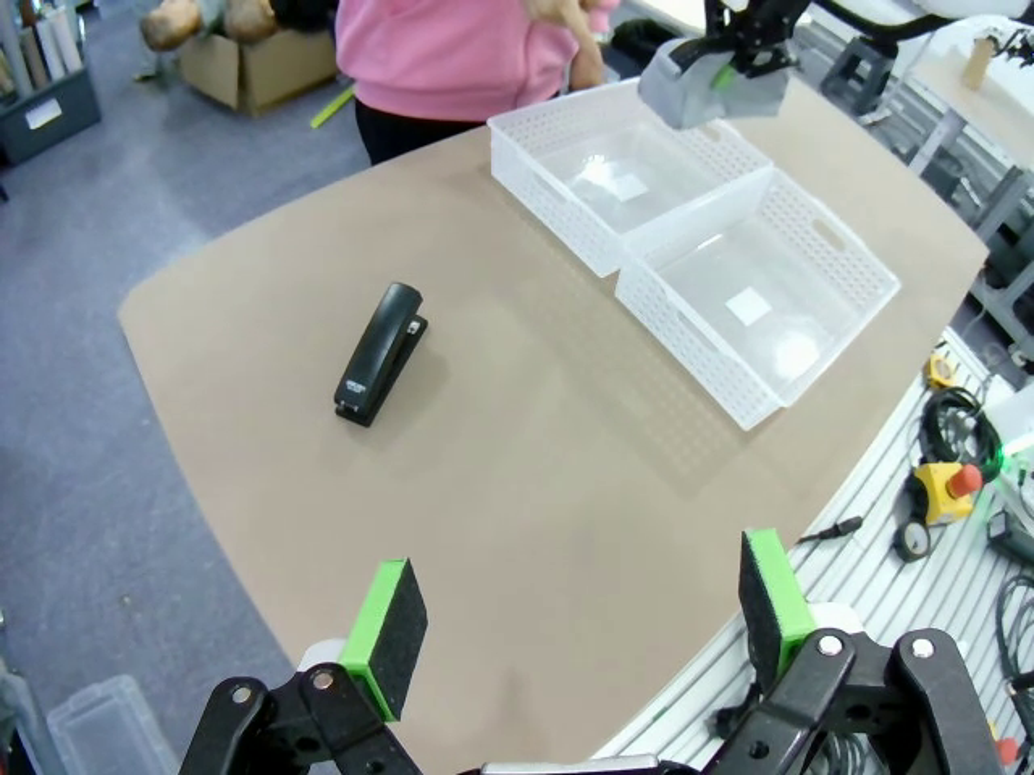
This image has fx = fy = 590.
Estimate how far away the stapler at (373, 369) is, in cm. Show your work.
Physical size: about 12.0 cm
Endpoints: (347, 418), (416, 290)
Apparent size = sqrt((416 - 347)^2 + (418 - 290)^2) = 145 px
Depth = focal length * physical size / apparent size = 590 * 12.0 / 145 = 48.8 cm
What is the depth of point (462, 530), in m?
0.450
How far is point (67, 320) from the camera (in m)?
1.472
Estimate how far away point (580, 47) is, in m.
0.860
